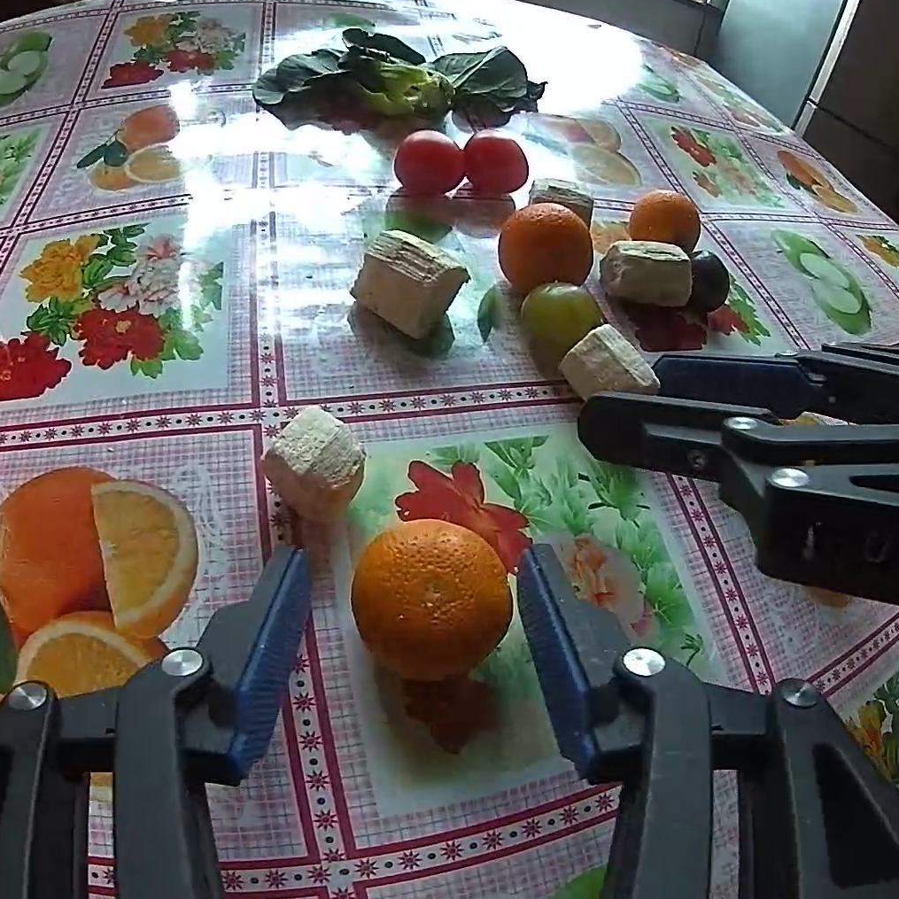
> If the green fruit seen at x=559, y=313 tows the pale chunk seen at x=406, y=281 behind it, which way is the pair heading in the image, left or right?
Right
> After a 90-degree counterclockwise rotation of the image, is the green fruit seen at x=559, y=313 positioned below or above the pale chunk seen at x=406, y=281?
Above
